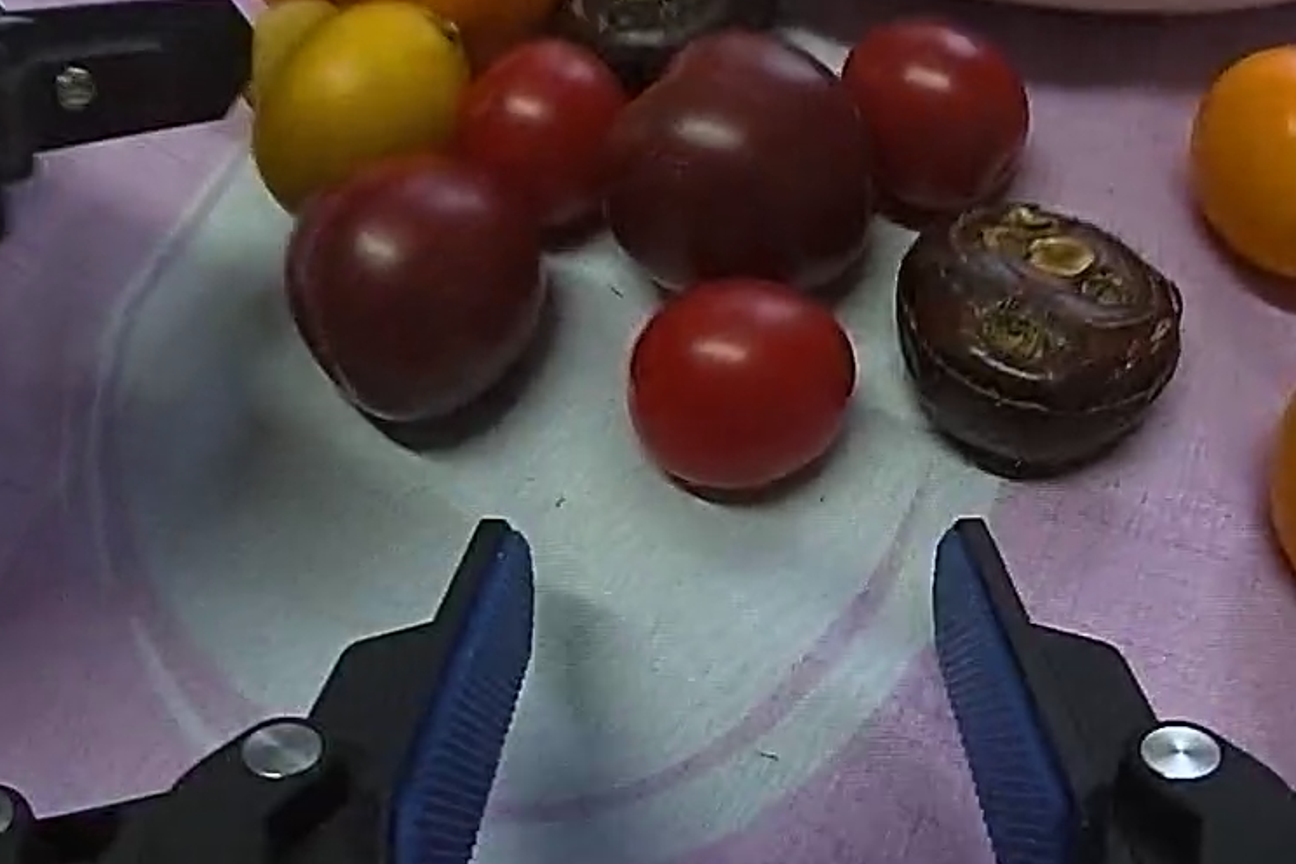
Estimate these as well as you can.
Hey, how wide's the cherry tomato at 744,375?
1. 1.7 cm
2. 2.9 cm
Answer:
2
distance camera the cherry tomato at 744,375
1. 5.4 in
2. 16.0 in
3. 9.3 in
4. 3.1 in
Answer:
1
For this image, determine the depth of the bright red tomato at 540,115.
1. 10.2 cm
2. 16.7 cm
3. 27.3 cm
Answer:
2
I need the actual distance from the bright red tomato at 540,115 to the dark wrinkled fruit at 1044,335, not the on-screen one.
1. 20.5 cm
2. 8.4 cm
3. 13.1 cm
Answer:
2
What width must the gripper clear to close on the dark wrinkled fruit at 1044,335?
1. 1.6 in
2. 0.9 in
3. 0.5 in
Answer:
1
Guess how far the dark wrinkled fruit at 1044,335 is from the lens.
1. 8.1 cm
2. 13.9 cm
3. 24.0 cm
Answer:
2
